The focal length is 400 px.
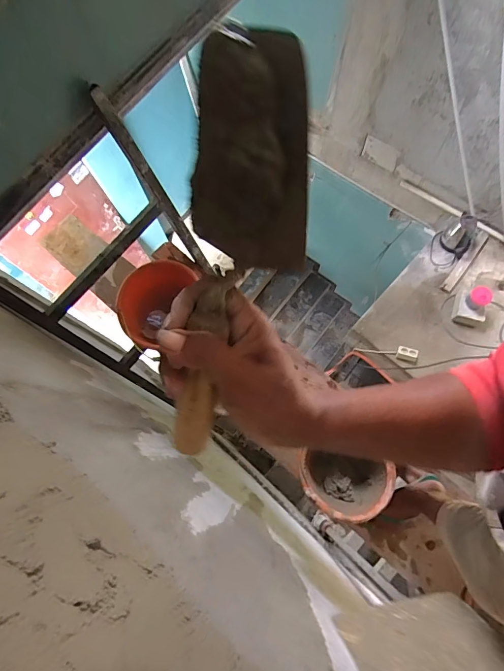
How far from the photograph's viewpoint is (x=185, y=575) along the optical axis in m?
0.551

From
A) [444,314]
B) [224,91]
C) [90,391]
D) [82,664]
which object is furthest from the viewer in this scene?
[444,314]

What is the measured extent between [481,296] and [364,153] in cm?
118.6

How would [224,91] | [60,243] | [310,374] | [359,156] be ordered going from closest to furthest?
[224,91], [310,374], [60,243], [359,156]

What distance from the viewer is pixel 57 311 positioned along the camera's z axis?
1.142 meters

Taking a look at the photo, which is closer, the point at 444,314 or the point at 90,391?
the point at 90,391

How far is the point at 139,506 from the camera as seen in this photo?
628 millimetres

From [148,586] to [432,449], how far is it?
0.357m

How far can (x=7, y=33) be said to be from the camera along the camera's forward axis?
81.1 centimetres

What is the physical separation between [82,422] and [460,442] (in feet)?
2.251

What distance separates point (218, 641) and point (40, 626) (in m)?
0.259

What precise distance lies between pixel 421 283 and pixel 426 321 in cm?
22.0

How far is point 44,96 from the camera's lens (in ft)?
3.069

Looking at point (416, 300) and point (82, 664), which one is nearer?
point (82, 664)

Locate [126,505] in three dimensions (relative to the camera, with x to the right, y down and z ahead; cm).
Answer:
(-18.7, 25.4, 58.9)

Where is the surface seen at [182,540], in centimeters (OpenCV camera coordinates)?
(-11.5, 33.8, 64.9)

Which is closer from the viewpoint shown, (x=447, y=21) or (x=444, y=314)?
(x=447, y=21)

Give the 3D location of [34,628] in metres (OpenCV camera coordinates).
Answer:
(-0.159, 0.214, 0.288)

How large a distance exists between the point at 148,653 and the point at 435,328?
7.377 ft

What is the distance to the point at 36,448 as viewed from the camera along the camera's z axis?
0.526 metres

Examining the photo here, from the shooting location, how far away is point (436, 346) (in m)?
2.228

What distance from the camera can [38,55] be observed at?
0.857 m

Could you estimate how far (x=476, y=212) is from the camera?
2389 mm
